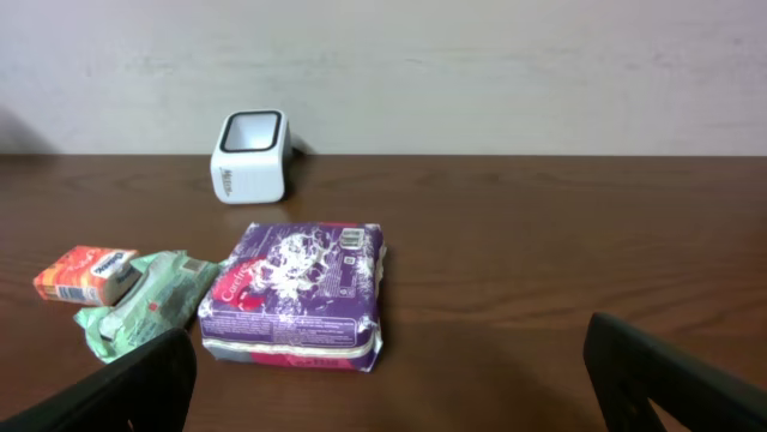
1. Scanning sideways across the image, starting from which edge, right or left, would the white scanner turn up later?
right
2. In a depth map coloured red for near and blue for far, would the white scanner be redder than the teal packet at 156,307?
no
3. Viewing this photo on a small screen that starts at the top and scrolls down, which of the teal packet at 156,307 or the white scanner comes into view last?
the teal packet
